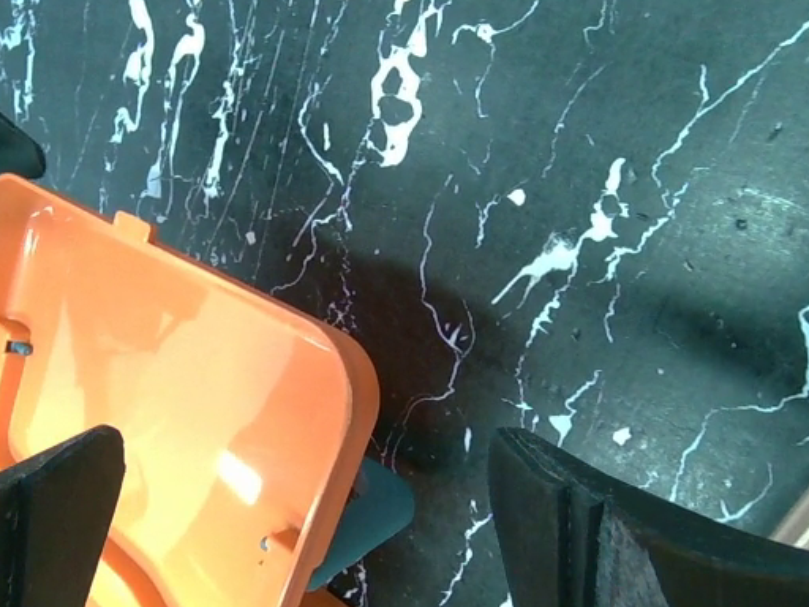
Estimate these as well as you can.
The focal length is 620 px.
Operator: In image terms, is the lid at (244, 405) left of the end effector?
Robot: Yes
